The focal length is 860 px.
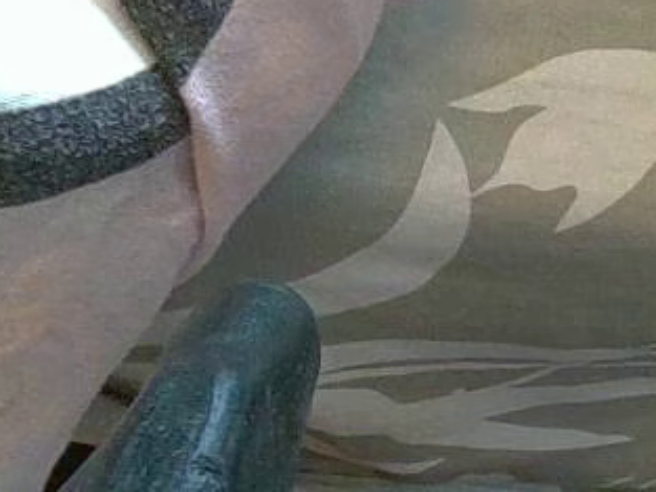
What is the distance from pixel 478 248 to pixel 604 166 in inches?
1.15

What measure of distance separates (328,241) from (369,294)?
19 millimetres

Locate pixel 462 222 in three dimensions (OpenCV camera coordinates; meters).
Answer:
(0.025, -0.004, 0.162)

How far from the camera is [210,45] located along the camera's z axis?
104 millimetres

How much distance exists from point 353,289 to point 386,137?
3.7 cm

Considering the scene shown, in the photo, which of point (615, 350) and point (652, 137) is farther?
point (615, 350)

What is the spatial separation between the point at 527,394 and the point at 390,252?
0.256 feet

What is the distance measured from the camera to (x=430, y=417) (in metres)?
0.232

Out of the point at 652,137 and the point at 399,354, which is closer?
the point at 652,137

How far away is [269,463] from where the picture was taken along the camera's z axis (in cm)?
7.7

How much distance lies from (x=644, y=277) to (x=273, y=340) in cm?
11.1

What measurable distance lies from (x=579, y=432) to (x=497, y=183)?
0.387ft

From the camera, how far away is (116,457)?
2.63 inches

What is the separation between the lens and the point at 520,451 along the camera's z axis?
256 mm

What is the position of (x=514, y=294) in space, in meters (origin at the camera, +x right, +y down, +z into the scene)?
(0.040, 0.010, 0.180)

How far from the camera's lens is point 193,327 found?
96mm

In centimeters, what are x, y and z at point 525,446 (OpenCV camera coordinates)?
(6.0, 6.2, 25.3)

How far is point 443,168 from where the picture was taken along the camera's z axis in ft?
0.515

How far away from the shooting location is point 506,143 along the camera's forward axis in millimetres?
157

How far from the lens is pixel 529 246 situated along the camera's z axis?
0.548 ft
